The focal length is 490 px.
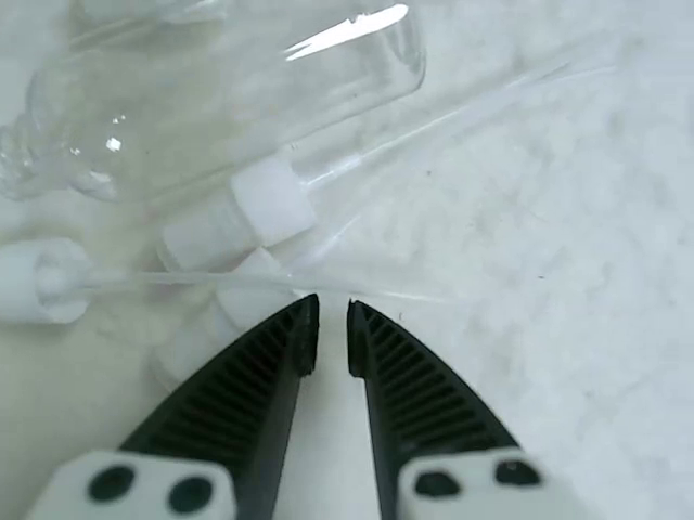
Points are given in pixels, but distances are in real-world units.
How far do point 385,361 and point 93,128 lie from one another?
4.49 inches

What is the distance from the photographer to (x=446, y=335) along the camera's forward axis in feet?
0.465

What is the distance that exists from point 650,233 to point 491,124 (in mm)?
56

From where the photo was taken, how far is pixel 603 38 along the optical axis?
0.151m

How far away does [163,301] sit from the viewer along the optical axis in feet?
0.483

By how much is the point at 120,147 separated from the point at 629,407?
16.7 centimetres

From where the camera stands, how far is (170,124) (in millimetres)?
150

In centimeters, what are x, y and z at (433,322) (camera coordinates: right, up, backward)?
(2.2, -1.8, -14.2)

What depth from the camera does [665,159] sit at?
146mm

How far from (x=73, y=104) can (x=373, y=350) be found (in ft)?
0.392

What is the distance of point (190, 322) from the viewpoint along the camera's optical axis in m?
0.140

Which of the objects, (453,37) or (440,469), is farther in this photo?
(453,37)

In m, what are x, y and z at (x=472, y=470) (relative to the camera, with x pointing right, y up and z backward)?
(0.018, -0.033, -0.077)

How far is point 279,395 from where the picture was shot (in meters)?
0.103

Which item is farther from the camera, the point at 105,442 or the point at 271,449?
the point at 105,442

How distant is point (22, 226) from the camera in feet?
0.486

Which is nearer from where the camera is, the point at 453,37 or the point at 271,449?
the point at 271,449

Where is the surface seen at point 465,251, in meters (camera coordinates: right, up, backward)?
(0.032, 0.003, -0.144)

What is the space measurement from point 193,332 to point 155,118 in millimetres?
67

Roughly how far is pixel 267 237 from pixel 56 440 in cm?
8.8

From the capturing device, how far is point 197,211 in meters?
0.133
